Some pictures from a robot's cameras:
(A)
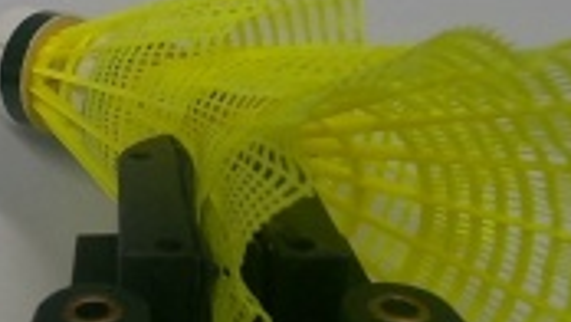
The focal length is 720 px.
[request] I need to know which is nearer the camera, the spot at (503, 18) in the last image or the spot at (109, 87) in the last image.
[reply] The nearer one is the spot at (109, 87) in the last image.
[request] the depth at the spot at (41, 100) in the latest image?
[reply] I'd say 13.7 cm.
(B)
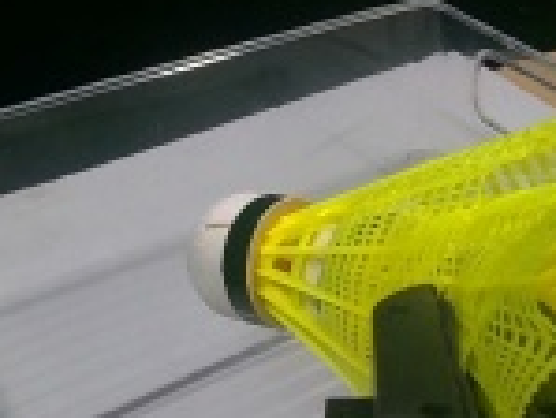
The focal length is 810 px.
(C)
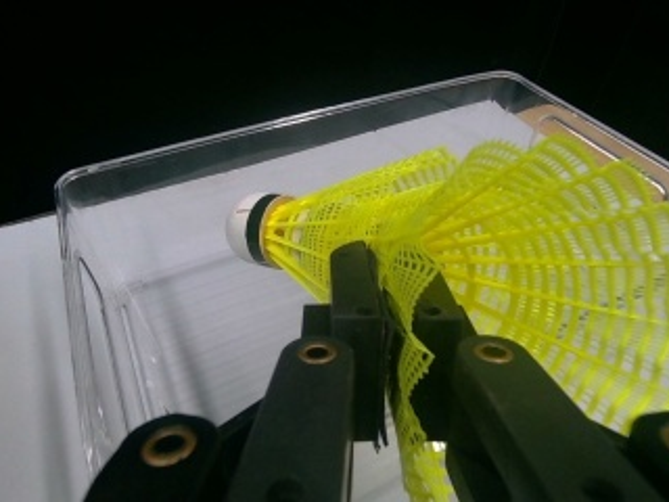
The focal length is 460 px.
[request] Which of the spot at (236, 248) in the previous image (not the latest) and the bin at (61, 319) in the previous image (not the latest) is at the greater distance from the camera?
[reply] My answer is the bin at (61, 319) in the previous image (not the latest).
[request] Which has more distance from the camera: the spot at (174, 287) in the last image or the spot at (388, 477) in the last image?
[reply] Probably the spot at (174, 287) in the last image.
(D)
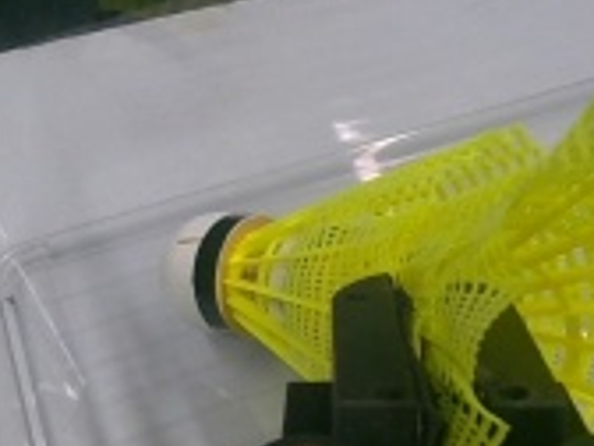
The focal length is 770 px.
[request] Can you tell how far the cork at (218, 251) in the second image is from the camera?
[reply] About 16.7 cm.
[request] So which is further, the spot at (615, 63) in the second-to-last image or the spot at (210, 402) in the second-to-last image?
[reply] I think the spot at (615, 63) in the second-to-last image.
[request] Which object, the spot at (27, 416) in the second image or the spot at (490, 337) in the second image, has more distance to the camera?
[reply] The spot at (27, 416) in the second image is further.
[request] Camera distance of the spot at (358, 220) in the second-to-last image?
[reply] Roughly 12.0 cm from the viewpoint.
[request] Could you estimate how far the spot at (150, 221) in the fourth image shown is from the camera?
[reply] Looks like 20.3 cm.
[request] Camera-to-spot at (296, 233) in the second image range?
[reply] 15.1 cm or so.
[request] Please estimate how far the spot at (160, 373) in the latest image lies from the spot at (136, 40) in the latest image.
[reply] It comes to 11.7 cm.
